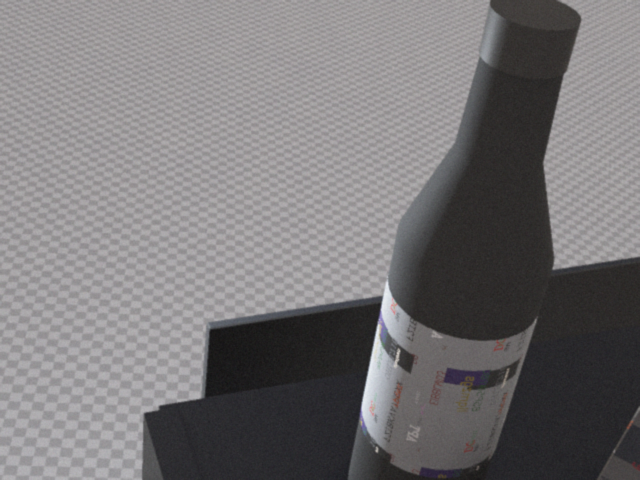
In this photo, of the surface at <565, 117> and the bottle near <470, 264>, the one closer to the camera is the bottle near <470, 264>.
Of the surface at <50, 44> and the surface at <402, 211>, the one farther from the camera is the surface at <50, 44>.
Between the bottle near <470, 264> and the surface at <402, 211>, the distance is 267 centimetres.
